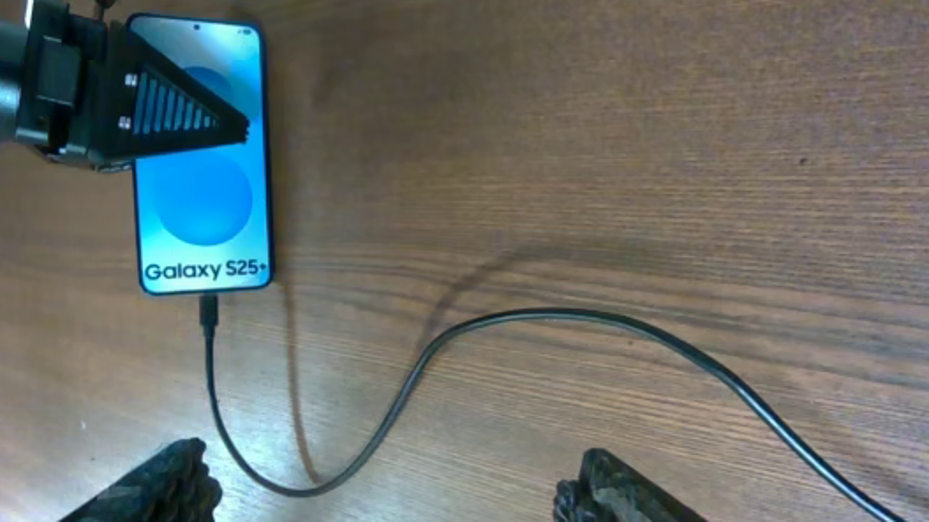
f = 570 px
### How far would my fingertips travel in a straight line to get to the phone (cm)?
27.6

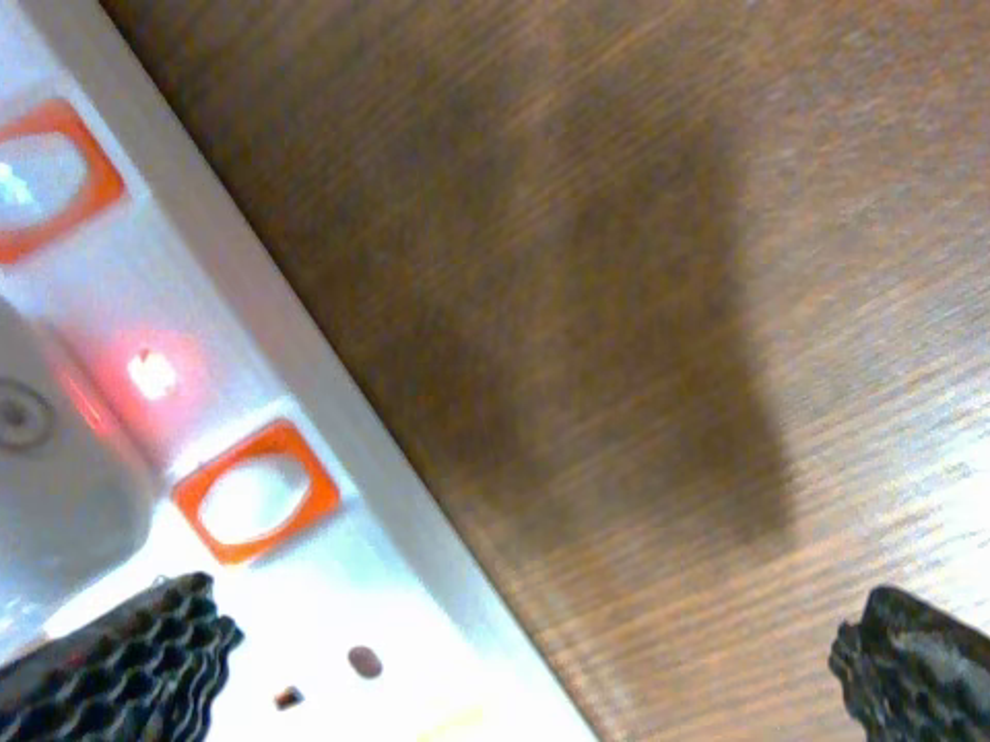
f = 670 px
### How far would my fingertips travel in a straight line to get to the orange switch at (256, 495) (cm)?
4.6

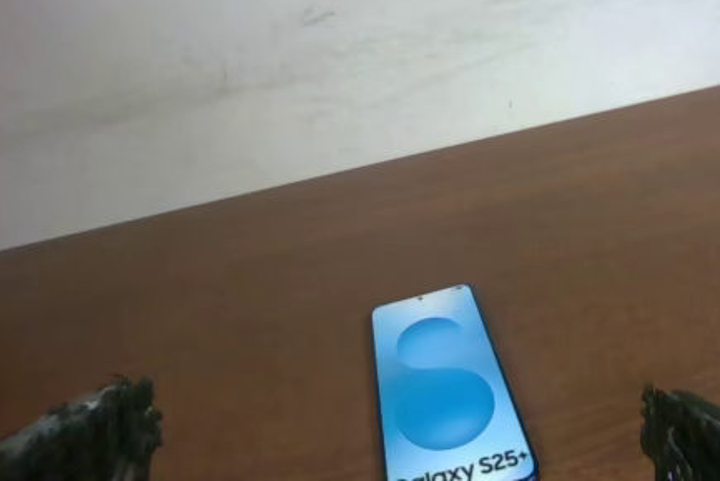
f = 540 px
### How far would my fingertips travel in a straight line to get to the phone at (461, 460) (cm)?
19.9

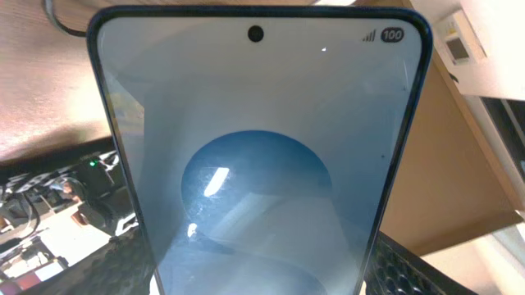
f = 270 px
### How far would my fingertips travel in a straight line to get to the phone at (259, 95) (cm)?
5.6

